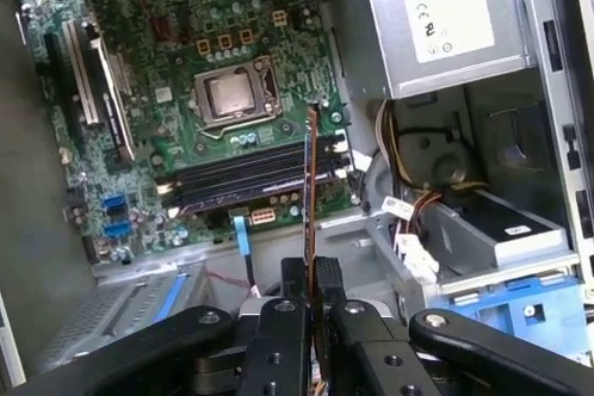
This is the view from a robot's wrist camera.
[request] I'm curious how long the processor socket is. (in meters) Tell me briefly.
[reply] My estimate is 0.068 m.
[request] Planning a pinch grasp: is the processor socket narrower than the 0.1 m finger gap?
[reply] yes
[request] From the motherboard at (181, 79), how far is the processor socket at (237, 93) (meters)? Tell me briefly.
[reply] I'd say 0.049 m.
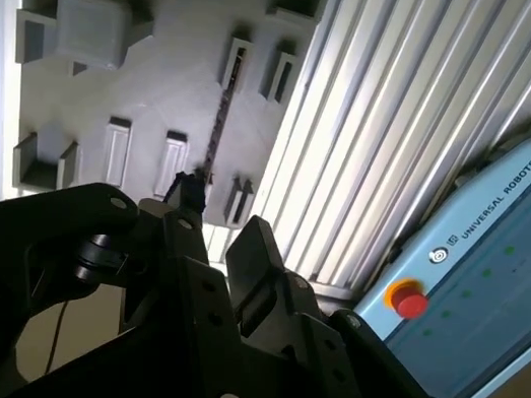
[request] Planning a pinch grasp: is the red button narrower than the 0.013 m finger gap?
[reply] no
